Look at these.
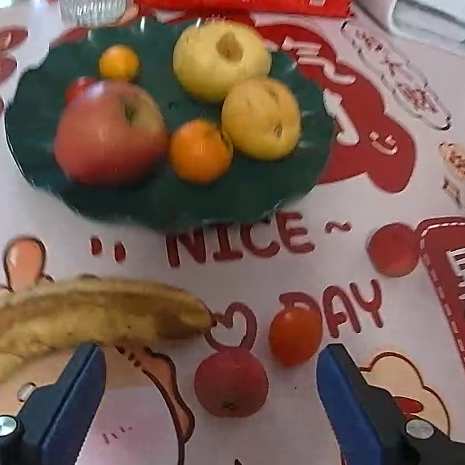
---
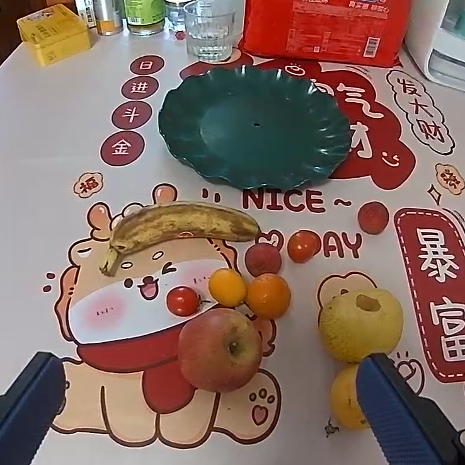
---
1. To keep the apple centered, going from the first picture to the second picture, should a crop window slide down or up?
down
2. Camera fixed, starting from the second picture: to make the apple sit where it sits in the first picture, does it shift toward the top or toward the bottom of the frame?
toward the top
